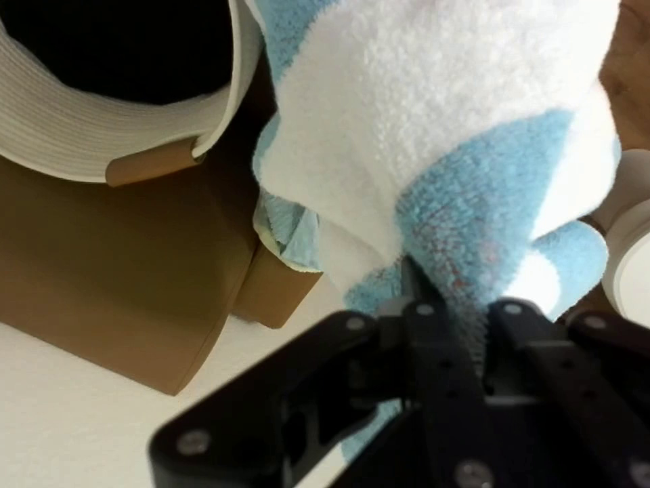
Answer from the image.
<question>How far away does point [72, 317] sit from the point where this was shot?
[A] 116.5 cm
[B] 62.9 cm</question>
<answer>[B] 62.9 cm</answer>
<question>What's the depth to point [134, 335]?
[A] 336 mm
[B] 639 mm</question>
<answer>[B] 639 mm</answer>
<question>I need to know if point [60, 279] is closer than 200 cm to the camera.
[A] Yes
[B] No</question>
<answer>[A] Yes</answer>
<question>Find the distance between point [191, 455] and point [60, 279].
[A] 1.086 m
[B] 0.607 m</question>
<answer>[B] 0.607 m</answer>
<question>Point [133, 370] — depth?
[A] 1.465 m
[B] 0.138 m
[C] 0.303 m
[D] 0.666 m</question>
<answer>[D] 0.666 m</answer>
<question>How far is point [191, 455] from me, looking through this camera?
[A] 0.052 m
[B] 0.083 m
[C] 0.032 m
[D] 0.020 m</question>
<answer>[B] 0.083 m</answer>
